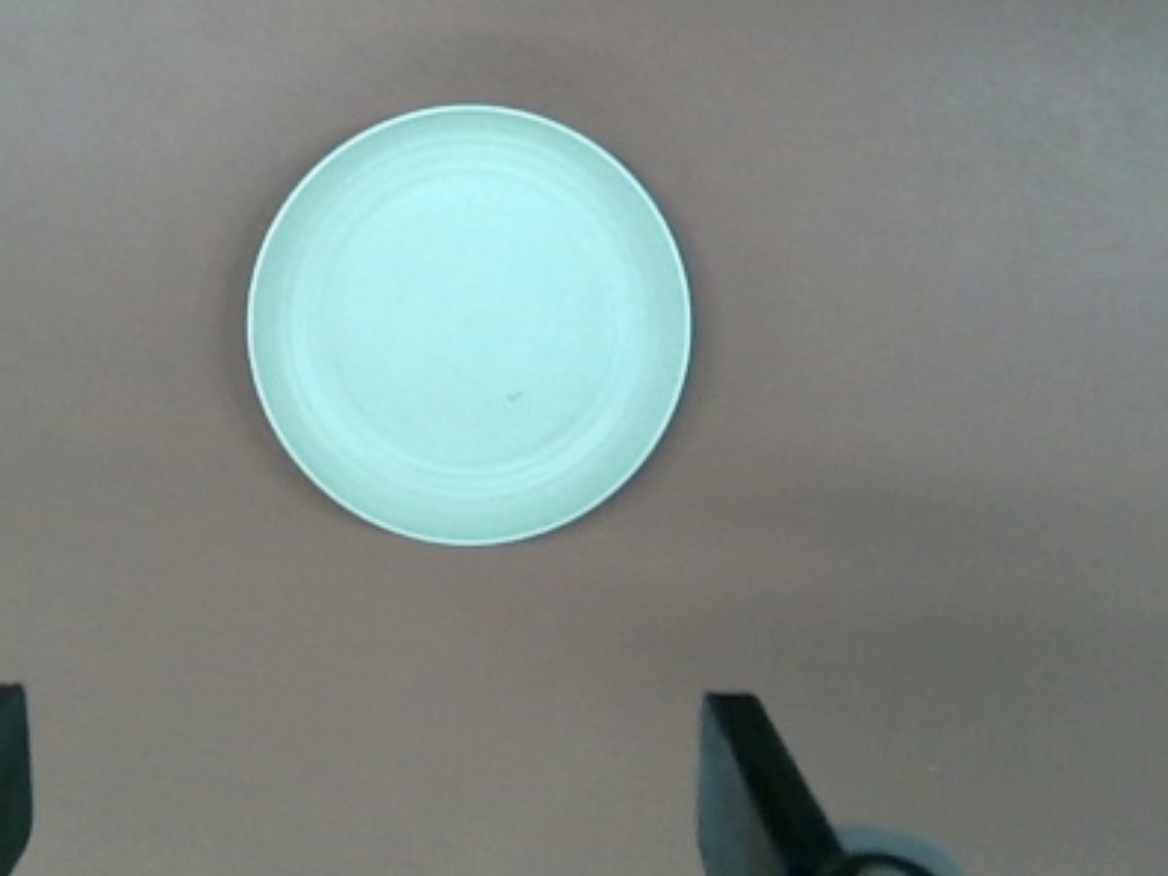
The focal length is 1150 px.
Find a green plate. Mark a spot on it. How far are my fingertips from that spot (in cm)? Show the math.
Where the fingertips would meet: pixel (374, 718), depth ~ 16.4 cm
Green plate: pixel (473, 305), depth ~ 59.5 cm
Forward = object depth - fingertip depth = 59.5 - 16.4 = 43.1 cm
Right of the fingertips ~ 2.3 cm
Down from the fingertips ~ -5.8 cm
Total distance = sqrt(forward**2 + right**2 + down**2) = sqrt(43.1**2 + 2.3**2 + (-5.8)**2) = 43.5 cm
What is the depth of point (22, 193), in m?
0.606
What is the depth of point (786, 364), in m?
0.602
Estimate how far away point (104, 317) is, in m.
0.610
